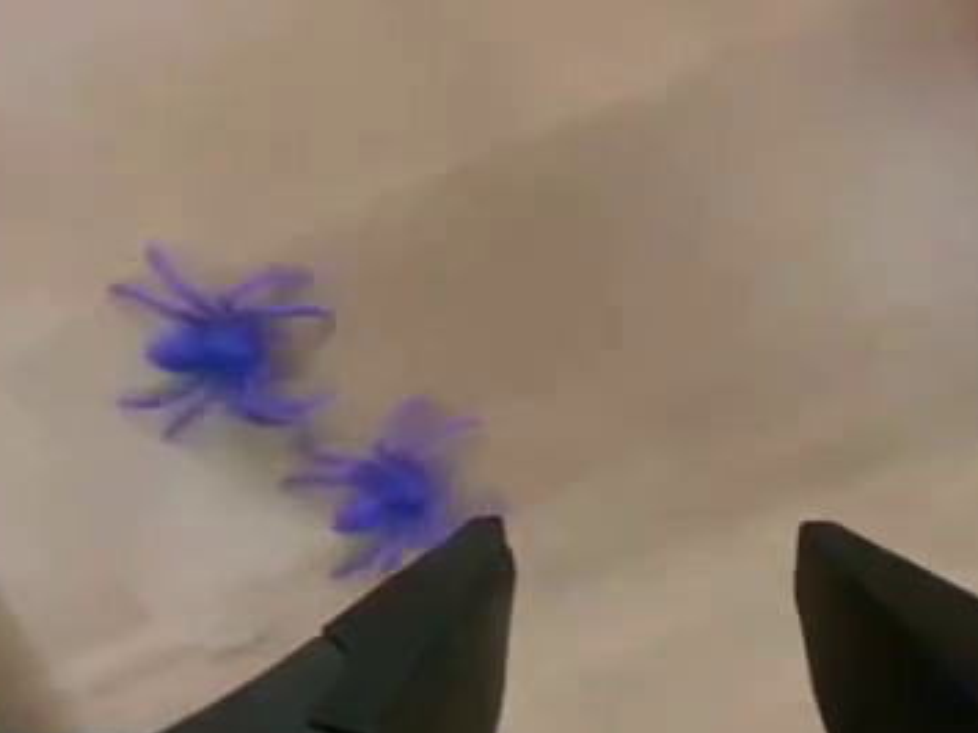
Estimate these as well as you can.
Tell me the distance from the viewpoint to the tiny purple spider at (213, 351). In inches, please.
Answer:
~5.3 inches.
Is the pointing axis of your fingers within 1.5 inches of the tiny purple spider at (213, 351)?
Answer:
No.
